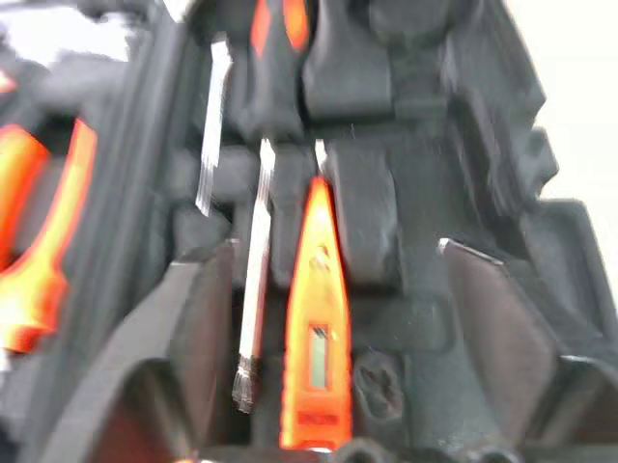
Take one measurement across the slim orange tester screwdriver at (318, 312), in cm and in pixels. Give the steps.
Actual size ~ 1.7 cm
Edge pixels: (288, 311), (348, 314)
Apparent size = sqrt((348 - 288)**2 + (314 - 311)**2) = 60 px
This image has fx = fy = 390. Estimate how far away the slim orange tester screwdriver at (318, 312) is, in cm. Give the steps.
Depth = focal length * actual size / apparent size = 390 * 1.7 / 60 = 11.1 cm
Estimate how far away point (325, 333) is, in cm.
10.3
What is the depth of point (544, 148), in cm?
12.1
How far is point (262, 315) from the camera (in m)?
0.122
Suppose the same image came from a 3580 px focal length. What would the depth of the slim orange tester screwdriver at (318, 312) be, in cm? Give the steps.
Depth = focal length * actual size / apparent size = 3580 * 1.7 / 60 = 101.4 cm
